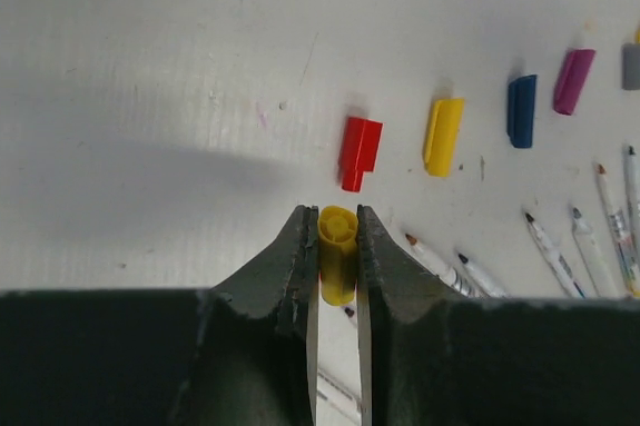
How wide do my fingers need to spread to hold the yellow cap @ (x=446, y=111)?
1.5 centimetres
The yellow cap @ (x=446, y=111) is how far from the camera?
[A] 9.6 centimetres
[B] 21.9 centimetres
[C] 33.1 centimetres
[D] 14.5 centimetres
[B]
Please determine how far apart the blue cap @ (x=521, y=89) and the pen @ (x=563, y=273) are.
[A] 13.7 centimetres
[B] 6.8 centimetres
[A]
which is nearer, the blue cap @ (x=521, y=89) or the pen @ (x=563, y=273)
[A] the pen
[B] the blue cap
[B]
